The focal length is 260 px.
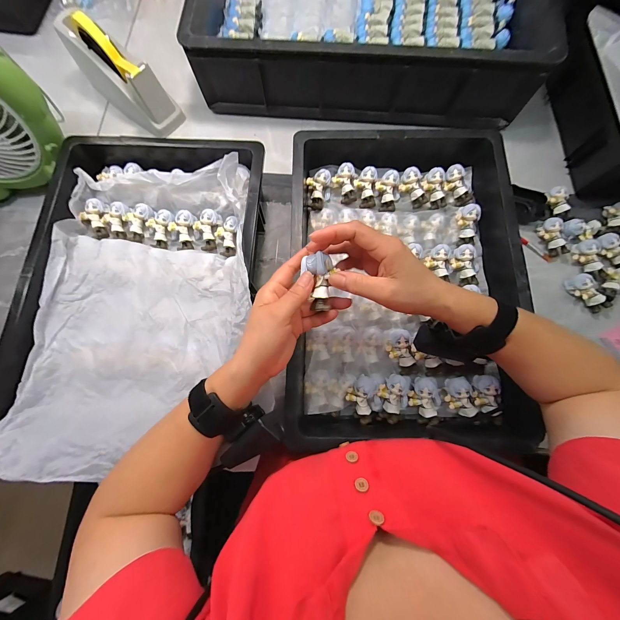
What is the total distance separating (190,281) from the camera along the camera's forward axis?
1.212 ft

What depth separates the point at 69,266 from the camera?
36.9 centimetres

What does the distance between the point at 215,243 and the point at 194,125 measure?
0.918ft

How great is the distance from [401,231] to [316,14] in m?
0.46

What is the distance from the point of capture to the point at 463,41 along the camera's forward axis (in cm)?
45.7

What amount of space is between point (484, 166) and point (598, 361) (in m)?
0.30

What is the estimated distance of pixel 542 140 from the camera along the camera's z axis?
0.46m

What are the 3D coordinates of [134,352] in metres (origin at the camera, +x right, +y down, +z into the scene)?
(-0.231, 0.056, 0.346)

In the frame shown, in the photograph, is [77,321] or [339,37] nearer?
[77,321]

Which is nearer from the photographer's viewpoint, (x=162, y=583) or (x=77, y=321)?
(x=162, y=583)

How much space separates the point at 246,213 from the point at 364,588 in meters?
0.39

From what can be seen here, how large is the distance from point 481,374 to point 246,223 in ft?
1.25

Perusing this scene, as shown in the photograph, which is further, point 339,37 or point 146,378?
point 339,37

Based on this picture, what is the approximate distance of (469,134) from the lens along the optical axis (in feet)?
1.28

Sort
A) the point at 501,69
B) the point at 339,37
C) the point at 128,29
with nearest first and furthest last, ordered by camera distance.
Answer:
the point at 501,69 < the point at 339,37 < the point at 128,29

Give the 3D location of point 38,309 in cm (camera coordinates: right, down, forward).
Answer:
(-36.2, -0.1, 35.0)

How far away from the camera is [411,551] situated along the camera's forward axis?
0.19 meters

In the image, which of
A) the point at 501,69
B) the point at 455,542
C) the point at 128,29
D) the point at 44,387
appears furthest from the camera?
the point at 128,29

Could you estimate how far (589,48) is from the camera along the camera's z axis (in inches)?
15.55

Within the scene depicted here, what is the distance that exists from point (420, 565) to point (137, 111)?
714 millimetres

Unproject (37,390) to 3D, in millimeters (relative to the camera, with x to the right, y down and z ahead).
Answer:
(-346, 103, 334)

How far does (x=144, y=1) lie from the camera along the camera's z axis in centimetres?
55.0

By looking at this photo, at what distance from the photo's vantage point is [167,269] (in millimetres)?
370
